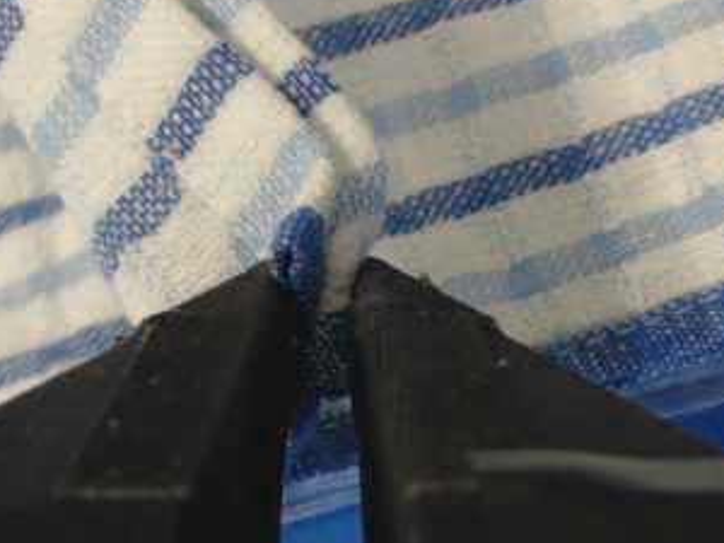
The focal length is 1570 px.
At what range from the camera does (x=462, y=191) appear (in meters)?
0.224

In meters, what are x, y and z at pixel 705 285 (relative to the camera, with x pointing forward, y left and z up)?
(0.211, -0.046, -0.002)

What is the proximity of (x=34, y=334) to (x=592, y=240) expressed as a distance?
84 mm

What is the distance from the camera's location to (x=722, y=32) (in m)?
0.223

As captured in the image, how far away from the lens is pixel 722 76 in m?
0.221

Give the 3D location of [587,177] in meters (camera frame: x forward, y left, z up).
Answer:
(0.222, -0.032, 0.013)

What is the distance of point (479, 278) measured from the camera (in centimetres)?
21.8

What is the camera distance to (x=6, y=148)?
245 millimetres

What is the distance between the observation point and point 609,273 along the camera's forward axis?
216 millimetres

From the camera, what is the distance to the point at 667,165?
219 mm

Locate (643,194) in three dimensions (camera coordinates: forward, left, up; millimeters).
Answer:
(219, -39, 11)

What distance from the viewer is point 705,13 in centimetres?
22.5

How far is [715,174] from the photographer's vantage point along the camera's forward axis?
21.6 centimetres
